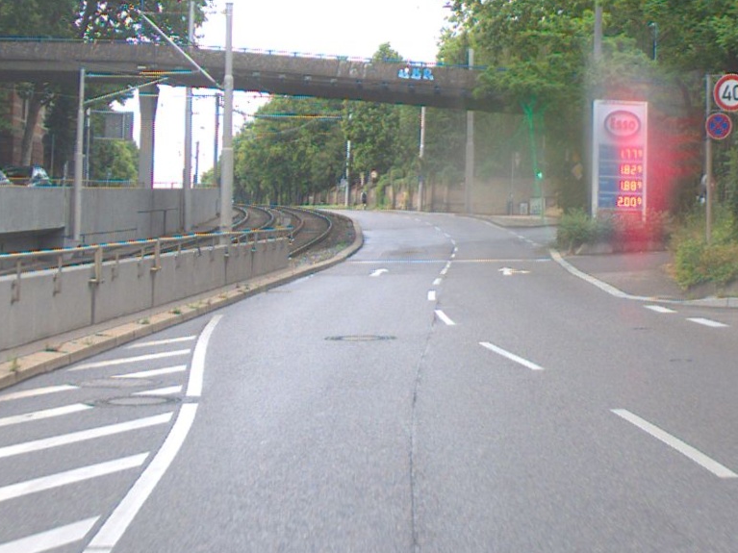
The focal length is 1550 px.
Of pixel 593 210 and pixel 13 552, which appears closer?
pixel 13 552

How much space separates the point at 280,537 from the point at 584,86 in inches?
1792

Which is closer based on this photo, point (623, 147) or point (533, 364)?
point (533, 364)

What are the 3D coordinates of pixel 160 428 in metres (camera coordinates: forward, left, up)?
(11.04, 1.46, -1.01)

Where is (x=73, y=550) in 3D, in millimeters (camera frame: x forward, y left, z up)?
(6931, 1288, -1141)

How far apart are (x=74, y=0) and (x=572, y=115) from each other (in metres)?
27.0

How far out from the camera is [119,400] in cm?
1268

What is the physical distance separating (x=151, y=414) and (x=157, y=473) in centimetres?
256

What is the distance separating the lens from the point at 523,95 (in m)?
52.7

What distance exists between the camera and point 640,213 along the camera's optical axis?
50.3 meters

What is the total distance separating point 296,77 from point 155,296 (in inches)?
1506

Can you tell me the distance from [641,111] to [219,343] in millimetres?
34764

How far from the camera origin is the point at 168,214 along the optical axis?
6601 cm

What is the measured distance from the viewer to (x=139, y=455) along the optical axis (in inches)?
386

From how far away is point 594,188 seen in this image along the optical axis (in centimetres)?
5173

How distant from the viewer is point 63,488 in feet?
28.3

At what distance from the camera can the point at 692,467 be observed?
892 centimetres

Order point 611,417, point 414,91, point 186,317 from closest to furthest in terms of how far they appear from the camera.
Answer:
1. point 611,417
2. point 186,317
3. point 414,91

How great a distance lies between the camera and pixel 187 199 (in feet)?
229

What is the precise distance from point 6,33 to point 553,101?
26752mm

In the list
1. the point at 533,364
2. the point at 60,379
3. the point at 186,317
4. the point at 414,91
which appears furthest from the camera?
the point at 414,91

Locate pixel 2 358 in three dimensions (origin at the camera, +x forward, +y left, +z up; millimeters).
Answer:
(14736, 3417, -722)

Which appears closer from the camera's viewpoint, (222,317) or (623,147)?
(222,317)
